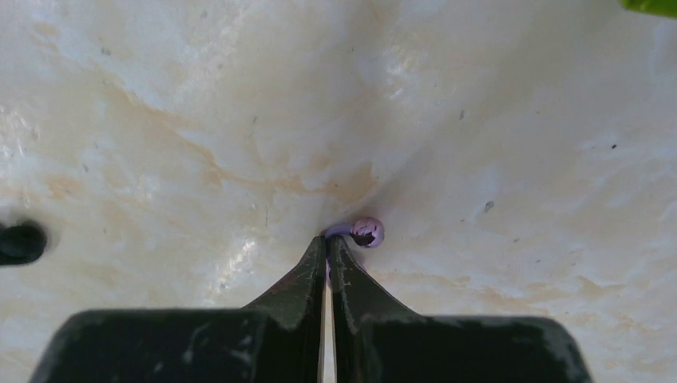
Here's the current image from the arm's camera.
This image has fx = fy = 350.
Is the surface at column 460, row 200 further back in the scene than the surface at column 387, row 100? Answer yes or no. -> yes
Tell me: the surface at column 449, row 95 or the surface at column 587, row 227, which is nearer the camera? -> the surface at column 449, row 95
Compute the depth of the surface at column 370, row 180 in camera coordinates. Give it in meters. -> 0.134 meters
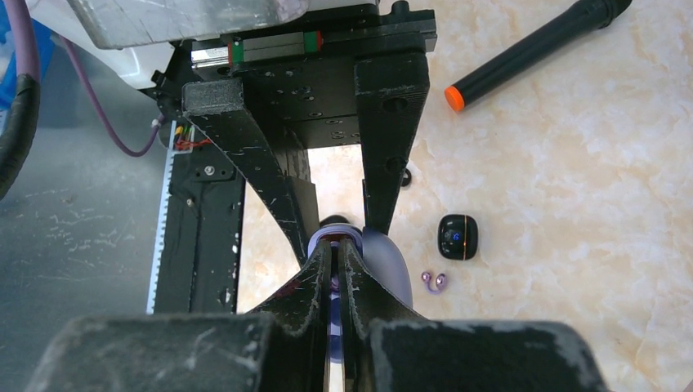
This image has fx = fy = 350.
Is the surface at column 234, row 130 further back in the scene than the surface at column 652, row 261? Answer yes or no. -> no
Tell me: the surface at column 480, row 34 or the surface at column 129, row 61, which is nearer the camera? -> the surface at column 129, row 61
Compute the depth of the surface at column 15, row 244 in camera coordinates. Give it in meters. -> 0.549 meters
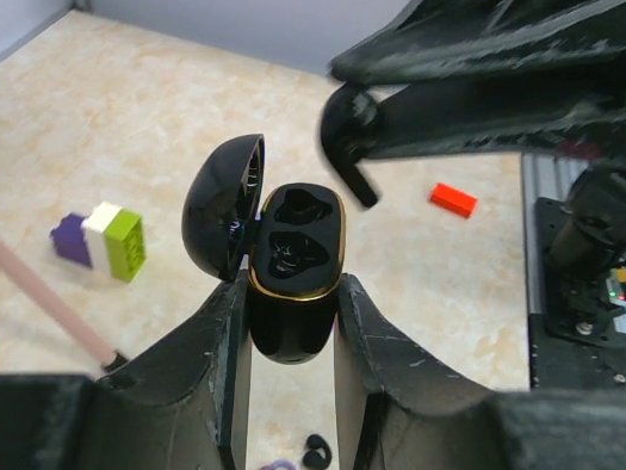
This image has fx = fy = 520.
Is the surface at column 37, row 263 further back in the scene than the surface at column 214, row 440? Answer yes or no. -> yes
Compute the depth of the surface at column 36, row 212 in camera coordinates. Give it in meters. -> 0.511 meters
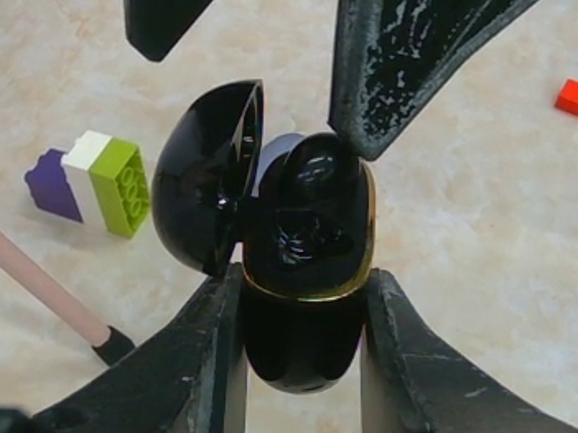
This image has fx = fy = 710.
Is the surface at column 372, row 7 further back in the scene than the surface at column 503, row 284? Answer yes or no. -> no
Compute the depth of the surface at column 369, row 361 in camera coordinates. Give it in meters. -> 0.113 meters
